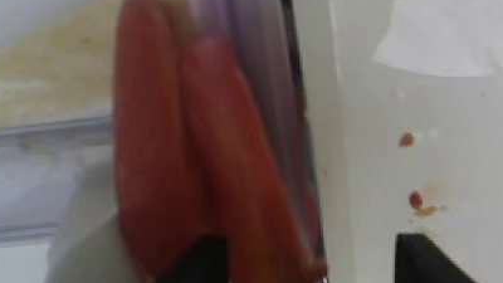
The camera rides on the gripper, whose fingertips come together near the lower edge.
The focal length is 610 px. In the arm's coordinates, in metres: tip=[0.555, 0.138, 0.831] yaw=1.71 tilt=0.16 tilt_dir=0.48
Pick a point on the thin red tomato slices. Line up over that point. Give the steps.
Thin red tomato slices: pixel (259, 230)
Going straight down, the gripper lands at: (313, 280)
Gap right in the image ≈ -0.010 m
Gap up in the image ≈ 0.016 m
Image right, in the arm's axes = (cos(yaw), sin(yaw)) = (cos(1.71), sin(1.71)) = (-0.139, 0.990)
Image up, in the arm's axes = (-sin(yaw), cos(yaw)) = (-0.990, -0.139)
Move = gap right × image right + gap up × image up = -0.010 × (-0.139, 0.990) + 0.016 × (-0.990, -0.139) = (-0.014, -0.012) m
Target = tip + move = (0.555, 0.138) + (-0.014, -0.012) = (0.541, 0.126) m
Length of the move = √((-0.014)² + (-0.012)²) = 0.018 m
Lined up already (within 0.02 m)? 0.018 < 0.02, so yes
